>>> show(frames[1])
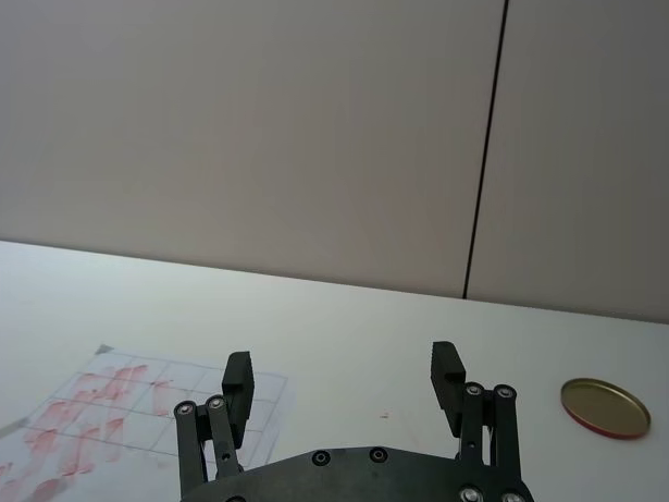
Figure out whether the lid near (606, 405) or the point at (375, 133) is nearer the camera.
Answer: the lid near (606, 405)
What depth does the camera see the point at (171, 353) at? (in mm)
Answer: roughly 432mm
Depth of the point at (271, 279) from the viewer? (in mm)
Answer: roughly 560mm
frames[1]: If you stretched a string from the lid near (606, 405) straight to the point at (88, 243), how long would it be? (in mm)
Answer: roughly 666mm
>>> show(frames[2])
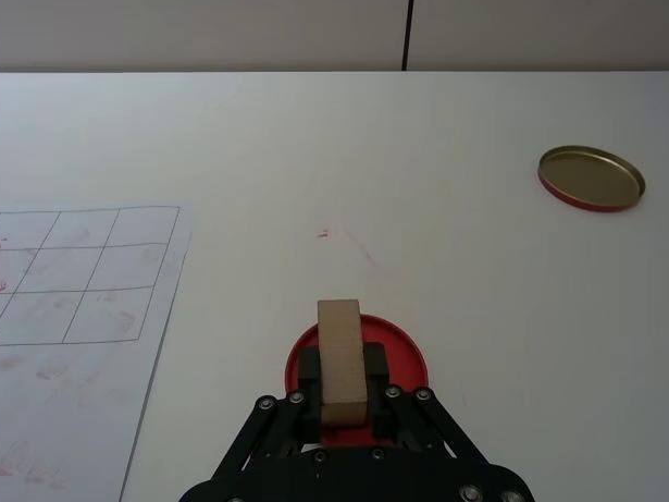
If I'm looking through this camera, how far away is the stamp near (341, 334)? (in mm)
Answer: roughly 171mm
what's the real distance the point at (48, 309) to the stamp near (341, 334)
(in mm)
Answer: roughly 166mm
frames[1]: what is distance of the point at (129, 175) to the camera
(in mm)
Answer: roughly 567mm
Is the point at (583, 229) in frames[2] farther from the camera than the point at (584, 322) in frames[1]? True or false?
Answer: false
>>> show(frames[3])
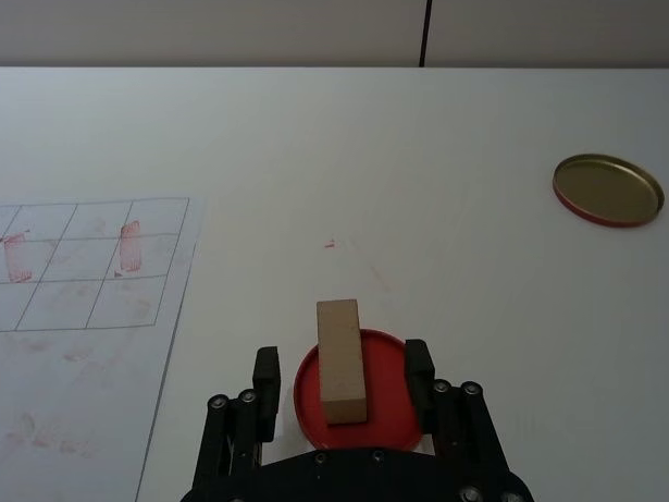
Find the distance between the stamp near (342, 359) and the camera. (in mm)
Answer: roughly 177mm
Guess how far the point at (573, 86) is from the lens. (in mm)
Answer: roughly 362mm
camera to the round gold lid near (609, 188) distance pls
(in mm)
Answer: roughly 289mm
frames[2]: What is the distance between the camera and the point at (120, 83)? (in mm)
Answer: roughly 360mm
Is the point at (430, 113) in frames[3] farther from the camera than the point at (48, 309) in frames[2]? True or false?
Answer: true
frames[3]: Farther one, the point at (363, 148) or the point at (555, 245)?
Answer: the point at (363, 148)
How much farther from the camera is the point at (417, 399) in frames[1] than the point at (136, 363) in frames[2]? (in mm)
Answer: 176mm
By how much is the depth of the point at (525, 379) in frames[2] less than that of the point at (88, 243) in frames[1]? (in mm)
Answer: 425mm
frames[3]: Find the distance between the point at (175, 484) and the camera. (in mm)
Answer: roughly 192mm
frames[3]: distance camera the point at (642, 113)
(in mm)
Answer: roughly 340mm
